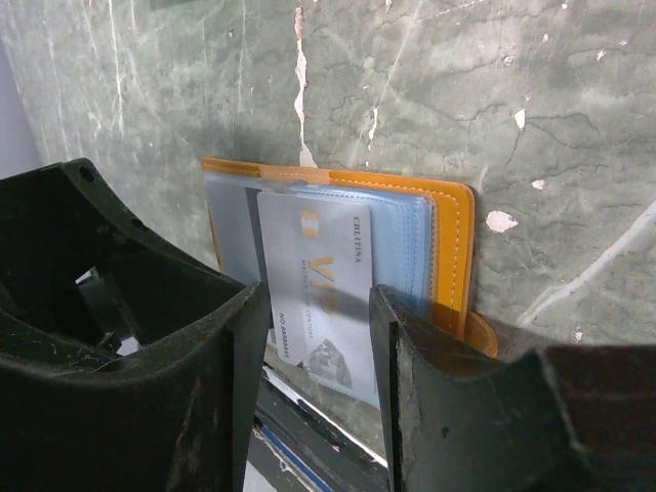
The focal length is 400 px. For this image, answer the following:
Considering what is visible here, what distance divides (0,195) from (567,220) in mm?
196

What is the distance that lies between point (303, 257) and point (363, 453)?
11.3 cm

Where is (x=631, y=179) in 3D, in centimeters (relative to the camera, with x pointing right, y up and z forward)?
(6.8, 1.4, 9.1)

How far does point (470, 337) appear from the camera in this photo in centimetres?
13.3

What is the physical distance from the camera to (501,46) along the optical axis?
101mm

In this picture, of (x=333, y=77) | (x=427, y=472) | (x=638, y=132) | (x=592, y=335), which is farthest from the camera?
(x=333, y=77)

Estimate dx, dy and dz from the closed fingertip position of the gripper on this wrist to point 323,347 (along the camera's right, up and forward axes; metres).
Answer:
(-0.002, -0.030, 0.030)

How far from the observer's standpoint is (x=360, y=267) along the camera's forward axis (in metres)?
0.15

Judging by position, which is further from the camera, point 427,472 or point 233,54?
point 233,54

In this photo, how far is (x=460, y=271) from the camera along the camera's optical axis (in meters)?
0.12

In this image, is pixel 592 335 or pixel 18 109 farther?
pixel 18 109

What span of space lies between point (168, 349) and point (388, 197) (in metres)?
0.08

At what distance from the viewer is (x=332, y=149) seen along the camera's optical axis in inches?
6.02

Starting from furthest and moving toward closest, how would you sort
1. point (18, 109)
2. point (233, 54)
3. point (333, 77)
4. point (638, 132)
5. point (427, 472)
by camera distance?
point (18, 109)
point (233, 54)
point (333, 77)
point (638, 132)
point (427, 472)

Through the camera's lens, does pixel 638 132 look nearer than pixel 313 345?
Yes

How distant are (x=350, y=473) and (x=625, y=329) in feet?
0.57

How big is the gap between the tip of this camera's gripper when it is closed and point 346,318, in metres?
0.02

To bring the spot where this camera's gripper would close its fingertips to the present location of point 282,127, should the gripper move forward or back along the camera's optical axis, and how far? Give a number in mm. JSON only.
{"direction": "forward", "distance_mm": 20}

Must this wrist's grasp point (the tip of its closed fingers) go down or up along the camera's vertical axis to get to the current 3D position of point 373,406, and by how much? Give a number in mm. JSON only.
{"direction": "down", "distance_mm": 59}

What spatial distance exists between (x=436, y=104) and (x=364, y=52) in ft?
0.10

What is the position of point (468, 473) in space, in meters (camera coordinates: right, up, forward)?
(0.015, -0.026, 0.045)

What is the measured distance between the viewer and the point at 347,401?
20.1 centimetres

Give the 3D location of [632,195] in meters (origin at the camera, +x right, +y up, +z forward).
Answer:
(0.068, 0.011, 0.092)

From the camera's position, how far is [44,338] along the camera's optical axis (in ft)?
0.40

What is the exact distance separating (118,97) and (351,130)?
0.710ft

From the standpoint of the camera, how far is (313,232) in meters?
0.16

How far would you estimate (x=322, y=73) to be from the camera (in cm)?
14.4
